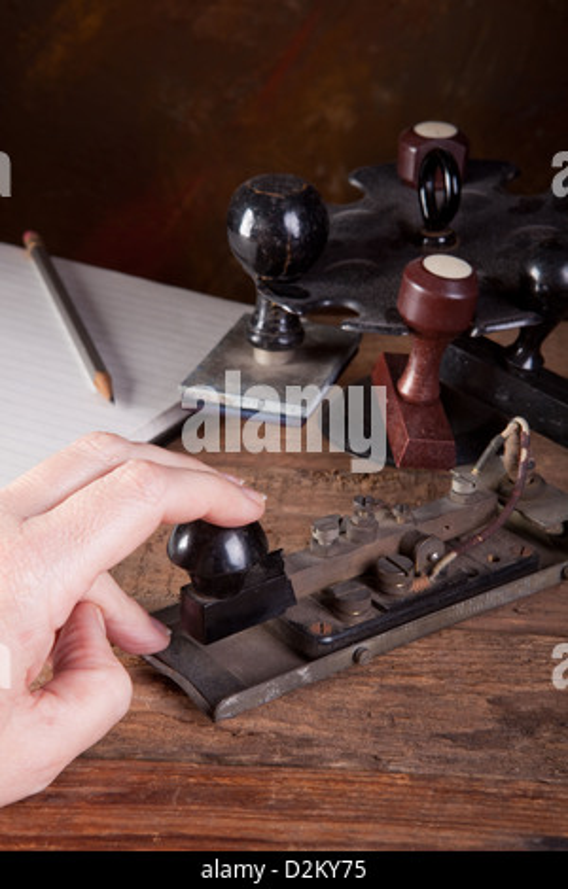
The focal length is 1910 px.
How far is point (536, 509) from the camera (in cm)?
77.3
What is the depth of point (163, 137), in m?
1.182
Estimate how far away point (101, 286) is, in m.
0.967
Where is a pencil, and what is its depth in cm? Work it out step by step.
Position in the image: (69, 314)
Edges: (27, 231), (112, 400)
Span in pixels = sqrt((112 - 27)^2 + (400 - 231)^2) = 189 px
True span ≈ 8.9 cm
Depth = focal length * true span / span in pixels = 1910 * 8.9 / 189 = 89.9 cm
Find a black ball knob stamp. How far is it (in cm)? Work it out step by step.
Position in the image: (277, 252)
Edges: (271, 362), (279, 174)
Span in pixels = sqrt((279 - 271)^2 + (362 - 174)^2) = 188 px
True span ≈ 8.1 cm
Depth = focal length * true span / span in pixels = 1910 * 8.1 / 188 = 82.3 cm
